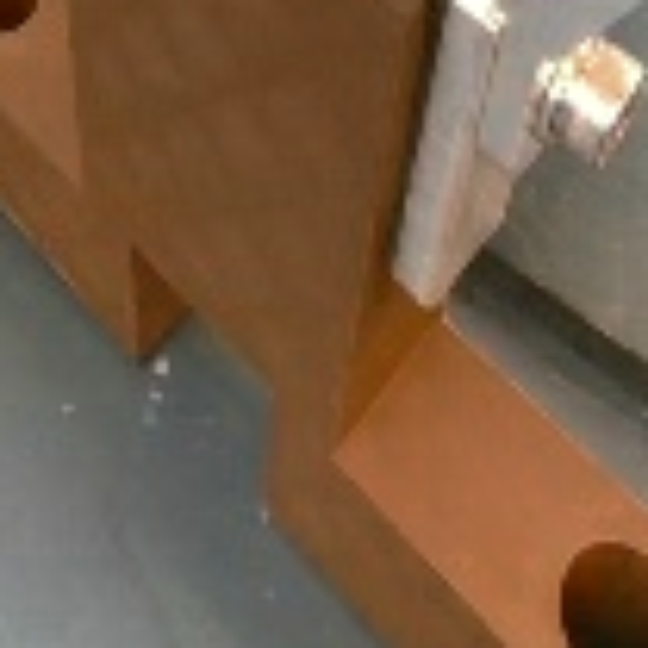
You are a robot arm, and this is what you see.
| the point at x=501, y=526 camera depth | 17.2 cm. |
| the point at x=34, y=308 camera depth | 20.7 cm. |
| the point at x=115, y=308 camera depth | 19.7 cm. |
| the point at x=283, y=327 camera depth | 16.3 cm. |
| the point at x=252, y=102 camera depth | 14.0 cm. |
